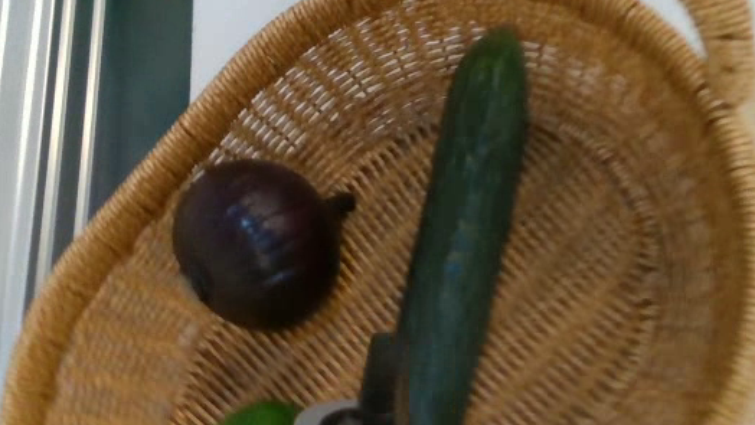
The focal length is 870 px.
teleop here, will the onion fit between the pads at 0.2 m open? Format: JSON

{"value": true}

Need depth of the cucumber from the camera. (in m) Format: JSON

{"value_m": 0.363}

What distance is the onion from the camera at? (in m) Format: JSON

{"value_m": 0.371}

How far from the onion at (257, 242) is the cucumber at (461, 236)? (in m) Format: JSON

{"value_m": 0.087}

